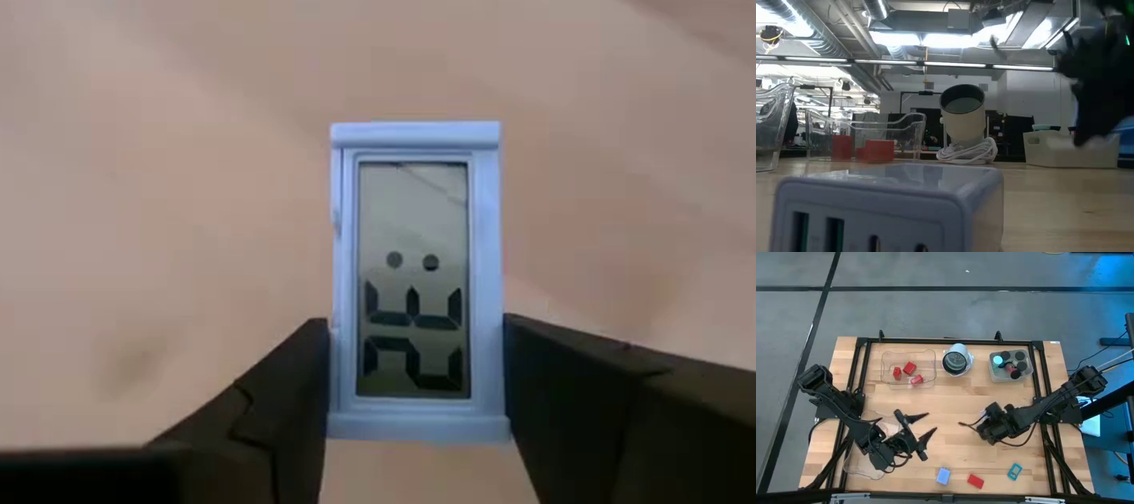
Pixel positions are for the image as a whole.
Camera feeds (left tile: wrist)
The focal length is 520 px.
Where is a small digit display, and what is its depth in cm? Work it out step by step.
Location: (413, 272)
Endpoints: (417, 121), (417, 439)
Size in pixels = 439 − 121 = 318 px
Physical size ≈ 6.0 cm
Depth = focal length × physical size / size in pixels = 520 × 6.0 / 318 = 9.8 cm
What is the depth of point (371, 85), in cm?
16.2
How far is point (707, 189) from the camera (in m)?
0.15
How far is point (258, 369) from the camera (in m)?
0.08
